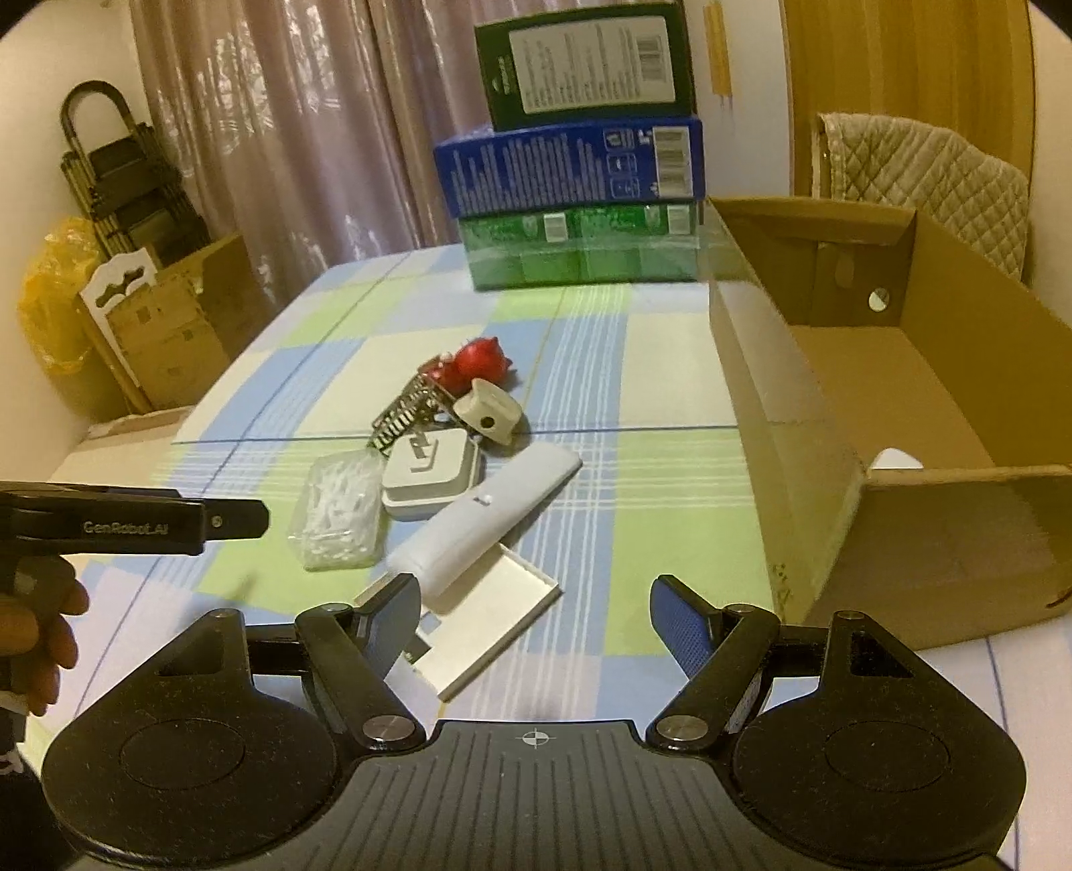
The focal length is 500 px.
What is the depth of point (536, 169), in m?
0.46
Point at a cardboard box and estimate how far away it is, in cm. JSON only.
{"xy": [604, 61], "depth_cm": 36.4}
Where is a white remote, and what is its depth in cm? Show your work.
Position in the image: (486, 512)
Edges: (465, 492), (504, 535)
Size in the image = √((504 - 465)² + (535 - 492)²) = 58 px
Real size ≈ 3.6 cm
Distance = focal length × real size / size in the image = 500 × 3.6 / 58 = 31.0 cm
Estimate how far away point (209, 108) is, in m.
1.18
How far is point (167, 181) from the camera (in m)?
1.35
